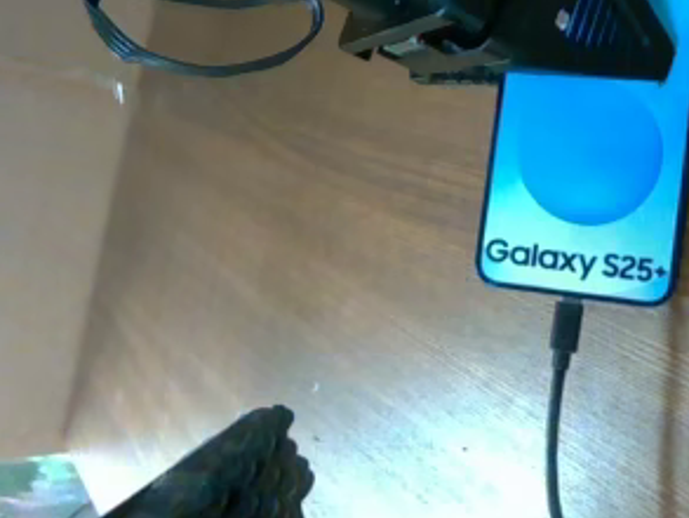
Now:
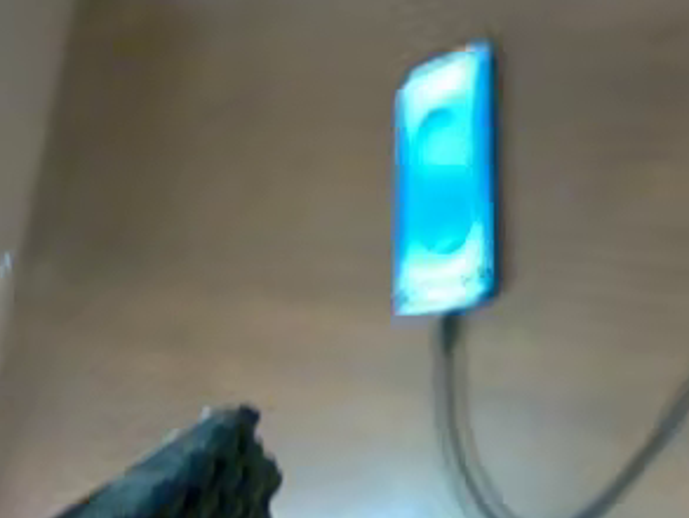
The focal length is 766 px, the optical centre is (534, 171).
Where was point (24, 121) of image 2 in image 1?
out of view
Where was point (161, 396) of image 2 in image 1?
[256, 283]
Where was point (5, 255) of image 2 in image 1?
[125, 80]
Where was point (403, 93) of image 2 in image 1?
out of view
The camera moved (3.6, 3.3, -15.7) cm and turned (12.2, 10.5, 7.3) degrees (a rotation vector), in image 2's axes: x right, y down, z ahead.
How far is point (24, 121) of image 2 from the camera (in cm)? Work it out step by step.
Match in image 1: out of view, so can't triangulate
Depth by eye ≈ 88.3 cm
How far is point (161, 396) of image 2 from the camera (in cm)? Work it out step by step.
Match in image 1: (256, 283)
Lens distortion: small
Corrected for the turn = (256, 283) rotated by (-12.2, -10.5, -7.3) degrees = (90, 528)
Disparity in y = 528 - 396 = 132 px
Pixels from centre = 528 - 171 = 357 px
Depth = (focal length * move down - pixels from centre * move ahead) / disparity = (766 * 3.3 - 357 * (-15.7)) / 132 = (2527.8 - (-5604.9)) / 132 = 8132.7 / 132 = 61.6 cm
